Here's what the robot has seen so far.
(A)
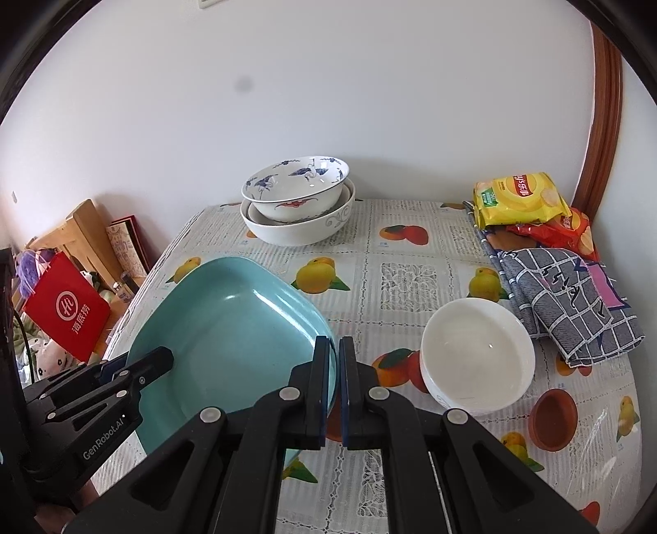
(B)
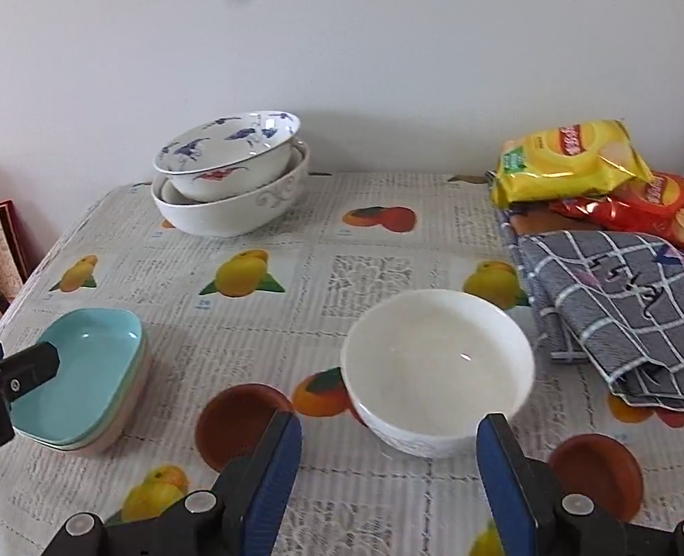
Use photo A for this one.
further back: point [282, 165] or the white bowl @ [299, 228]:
Point [282, 165].
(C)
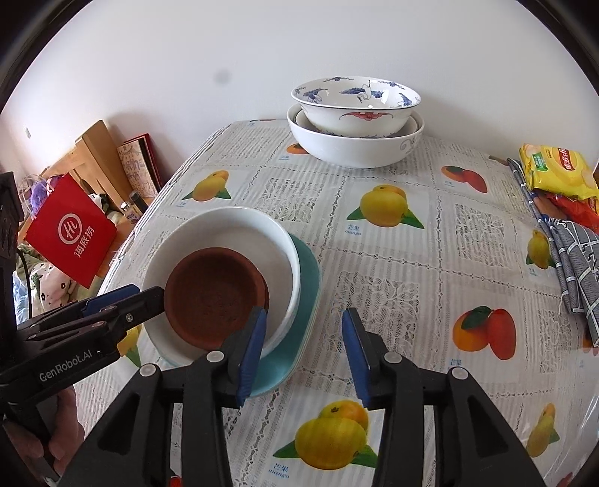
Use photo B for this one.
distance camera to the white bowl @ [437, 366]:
0.292 m.
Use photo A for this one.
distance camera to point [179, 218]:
0.606 m.
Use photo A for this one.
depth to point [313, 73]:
0.347 m.
